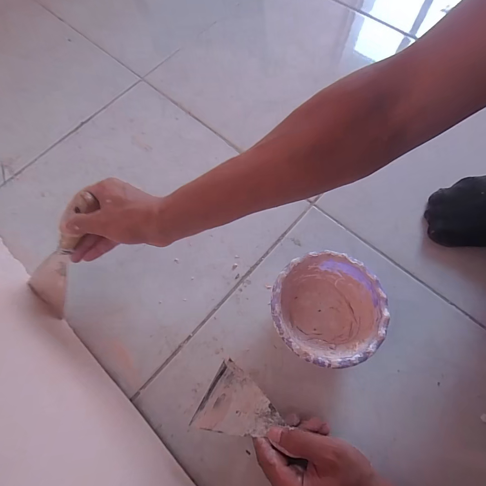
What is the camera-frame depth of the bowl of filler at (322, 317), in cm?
34.8
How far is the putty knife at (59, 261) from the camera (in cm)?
35.1
